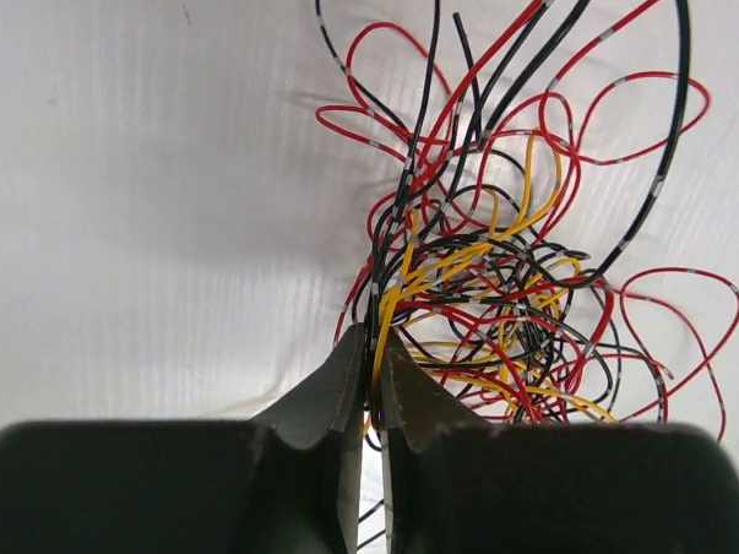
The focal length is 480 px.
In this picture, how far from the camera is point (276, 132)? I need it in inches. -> 6
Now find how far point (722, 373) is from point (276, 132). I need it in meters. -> 0.23
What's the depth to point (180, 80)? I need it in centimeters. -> 15
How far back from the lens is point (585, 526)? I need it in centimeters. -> 3
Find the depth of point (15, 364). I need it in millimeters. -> 175
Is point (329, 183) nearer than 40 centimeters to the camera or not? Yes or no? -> Yes.
